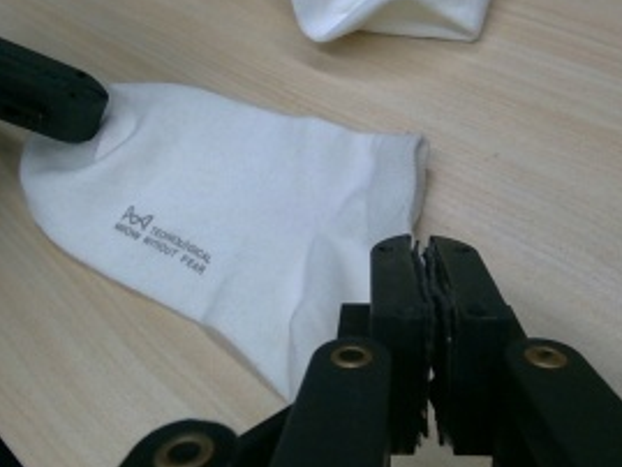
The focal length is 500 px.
how far behind point (x=45, y=414), depth-wise, is point (x=341, y=75), in centimeters? A rough figure will do. Answer: 3
Judging from the image, how far is point (x=403, y=114) from point (x=167, y=33), in centimeters? A rough figure will do. Answer: 13
Tell me how far into the scene point (x=58, y=223) sits, measured from the camera. Use centimeters. A rough figure will do. Answer: 20
